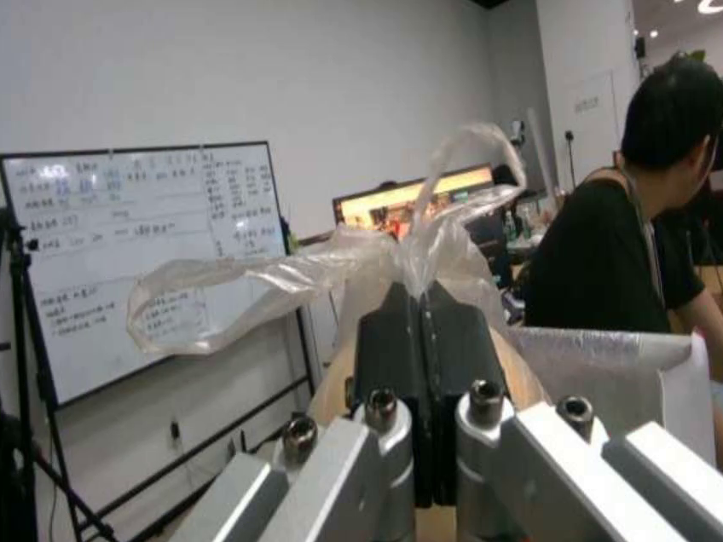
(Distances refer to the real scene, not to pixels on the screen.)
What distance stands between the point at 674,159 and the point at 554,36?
4757mm

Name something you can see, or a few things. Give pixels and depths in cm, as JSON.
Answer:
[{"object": "whiteboard", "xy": [141, 248], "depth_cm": 218.0}]

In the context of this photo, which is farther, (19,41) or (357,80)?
(357,80)

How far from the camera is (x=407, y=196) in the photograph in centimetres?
144.2

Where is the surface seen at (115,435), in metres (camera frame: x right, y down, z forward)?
(-1.314, 0.658, 2.261)

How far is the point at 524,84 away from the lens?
5.41 meters

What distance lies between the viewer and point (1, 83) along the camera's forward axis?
6.361ft

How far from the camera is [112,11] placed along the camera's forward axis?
2.30m

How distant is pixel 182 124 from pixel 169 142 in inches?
5.19

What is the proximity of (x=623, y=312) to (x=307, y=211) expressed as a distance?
8.734 feet

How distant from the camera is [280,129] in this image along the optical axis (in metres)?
3.10

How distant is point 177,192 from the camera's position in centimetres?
234.2

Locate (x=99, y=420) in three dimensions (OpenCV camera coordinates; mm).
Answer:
(-1363, 584, 2202)

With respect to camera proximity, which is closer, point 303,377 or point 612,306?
point 612,306

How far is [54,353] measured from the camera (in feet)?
6.20

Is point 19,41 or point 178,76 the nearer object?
point 19,41

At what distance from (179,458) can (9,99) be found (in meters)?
1.63

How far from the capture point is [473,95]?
543.6cm
